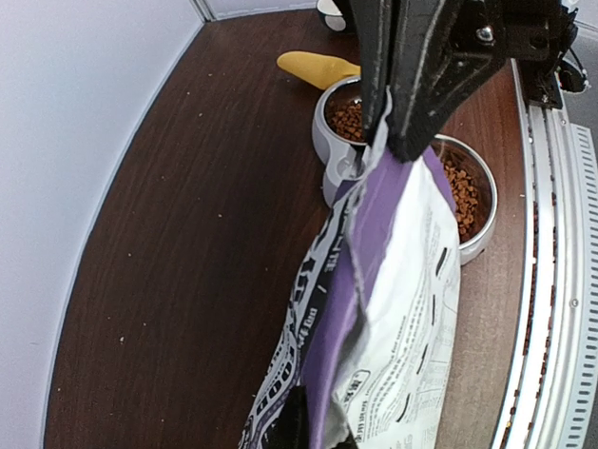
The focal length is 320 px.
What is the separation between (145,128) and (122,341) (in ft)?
1.362

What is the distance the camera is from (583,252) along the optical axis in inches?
11.60

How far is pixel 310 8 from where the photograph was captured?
611mm

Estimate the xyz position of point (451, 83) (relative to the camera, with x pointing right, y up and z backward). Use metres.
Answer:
(0.052, 0.049, -0.095)

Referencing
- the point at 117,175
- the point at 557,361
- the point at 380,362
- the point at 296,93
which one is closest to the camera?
the point at 380,362

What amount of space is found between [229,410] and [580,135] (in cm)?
63.7

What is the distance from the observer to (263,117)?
50.7cm

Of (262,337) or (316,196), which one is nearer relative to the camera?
(262,337)

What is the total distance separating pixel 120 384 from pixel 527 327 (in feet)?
1.861

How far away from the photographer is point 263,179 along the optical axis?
459mm

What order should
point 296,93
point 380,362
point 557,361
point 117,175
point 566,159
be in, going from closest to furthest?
point 380,362 < point 557,361 < point 566,159 < point 296,93 < point 117,175

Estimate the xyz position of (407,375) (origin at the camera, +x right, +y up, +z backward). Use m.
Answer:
(0.049, -0.068, -0.127)

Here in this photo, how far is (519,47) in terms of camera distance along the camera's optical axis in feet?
0.319

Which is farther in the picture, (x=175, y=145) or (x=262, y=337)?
(x=175, y=145)

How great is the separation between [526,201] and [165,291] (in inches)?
20.27

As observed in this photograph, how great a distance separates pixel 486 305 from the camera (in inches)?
12.42

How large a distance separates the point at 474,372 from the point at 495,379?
28 millimetres

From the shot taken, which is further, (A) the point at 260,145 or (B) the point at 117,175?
(B) the point at 117,175

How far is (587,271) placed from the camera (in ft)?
0.935

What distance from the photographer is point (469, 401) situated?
28.1 centimetres

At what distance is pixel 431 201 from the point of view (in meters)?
0.132

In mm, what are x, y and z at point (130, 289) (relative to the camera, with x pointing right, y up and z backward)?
(-269, -101, -456)

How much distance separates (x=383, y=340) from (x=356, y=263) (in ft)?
0.146
